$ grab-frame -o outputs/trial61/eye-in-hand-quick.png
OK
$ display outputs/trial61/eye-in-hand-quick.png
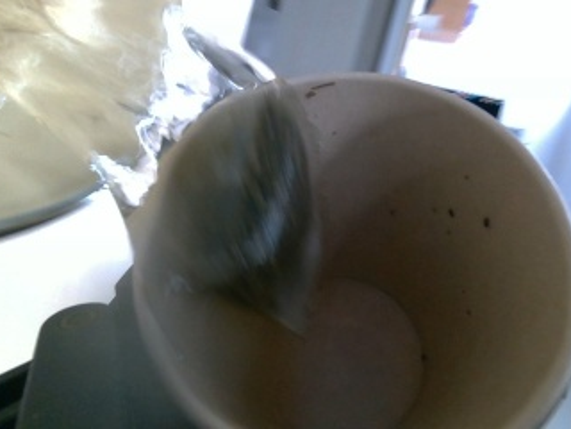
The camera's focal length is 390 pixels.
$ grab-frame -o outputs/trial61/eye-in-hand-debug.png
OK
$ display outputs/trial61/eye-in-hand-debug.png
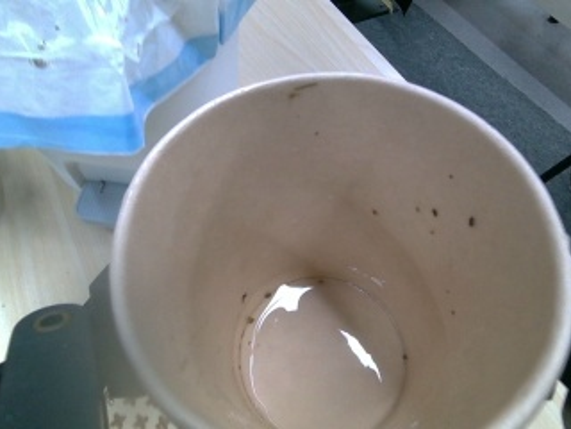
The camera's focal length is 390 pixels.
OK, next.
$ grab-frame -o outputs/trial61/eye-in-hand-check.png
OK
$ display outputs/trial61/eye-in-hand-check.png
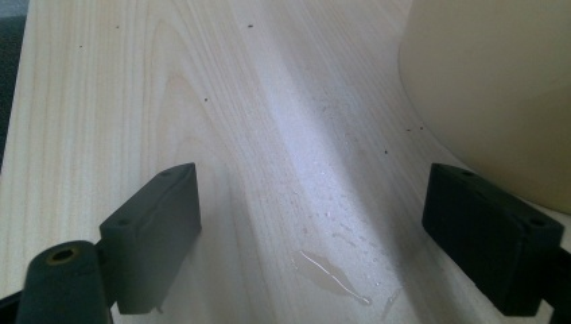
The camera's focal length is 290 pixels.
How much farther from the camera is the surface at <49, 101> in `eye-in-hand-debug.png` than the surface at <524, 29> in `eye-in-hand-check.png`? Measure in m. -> 0.104 m
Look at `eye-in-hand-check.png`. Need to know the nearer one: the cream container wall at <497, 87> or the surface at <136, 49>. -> the cream container wall at <497, 87>
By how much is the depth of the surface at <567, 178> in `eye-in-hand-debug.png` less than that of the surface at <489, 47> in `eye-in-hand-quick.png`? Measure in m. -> 0.884 m
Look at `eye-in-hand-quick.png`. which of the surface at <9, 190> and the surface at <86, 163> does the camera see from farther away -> the surface at <86, 163>
